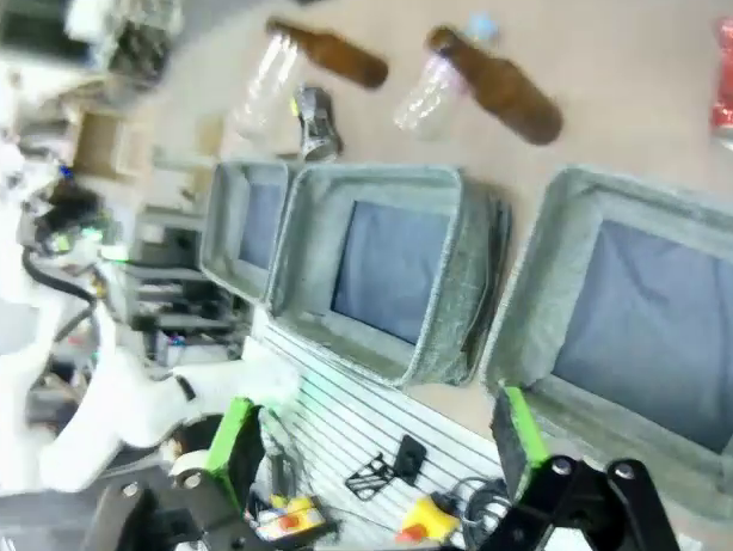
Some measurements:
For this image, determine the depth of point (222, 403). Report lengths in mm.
I'd say 897 millimeters.
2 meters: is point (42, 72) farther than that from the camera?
Yes.
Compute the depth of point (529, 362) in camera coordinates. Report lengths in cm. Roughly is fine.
41 centimeters or so.
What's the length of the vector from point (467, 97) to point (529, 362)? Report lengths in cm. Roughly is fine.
Roughly 32 centimeters.
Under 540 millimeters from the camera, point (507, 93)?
Yes.
